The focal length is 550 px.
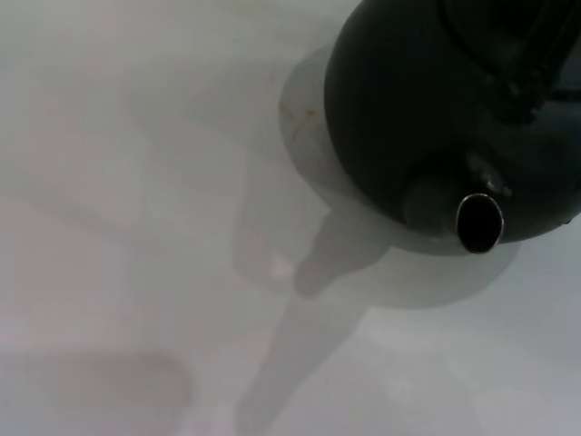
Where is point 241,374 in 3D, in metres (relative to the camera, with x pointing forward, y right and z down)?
(0.186, -0.015, 0.052)

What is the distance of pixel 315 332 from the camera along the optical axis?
0.652ft

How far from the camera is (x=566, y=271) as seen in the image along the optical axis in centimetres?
23.4

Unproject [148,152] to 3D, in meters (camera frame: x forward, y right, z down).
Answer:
(0.222, -0.054, -0.027)

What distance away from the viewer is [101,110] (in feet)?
0.744

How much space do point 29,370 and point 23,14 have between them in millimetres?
157

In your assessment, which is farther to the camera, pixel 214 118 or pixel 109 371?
pixel 214 118

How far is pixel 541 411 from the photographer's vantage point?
0.201 metres

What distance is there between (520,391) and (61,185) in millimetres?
185

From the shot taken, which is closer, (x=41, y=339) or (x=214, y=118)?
(x=41, y=339)

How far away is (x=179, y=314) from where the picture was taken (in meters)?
0.192

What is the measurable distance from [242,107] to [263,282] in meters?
0.082

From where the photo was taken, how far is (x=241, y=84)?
24.9 centimetres

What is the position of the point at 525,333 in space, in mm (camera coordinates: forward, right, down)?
(216, 93, 44)

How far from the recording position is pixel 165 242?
0.204m

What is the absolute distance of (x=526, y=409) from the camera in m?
0.200

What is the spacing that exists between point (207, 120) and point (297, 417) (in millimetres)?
125

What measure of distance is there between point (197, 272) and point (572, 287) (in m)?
0.154

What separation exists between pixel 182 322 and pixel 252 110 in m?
0.101

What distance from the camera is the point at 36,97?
224 mm
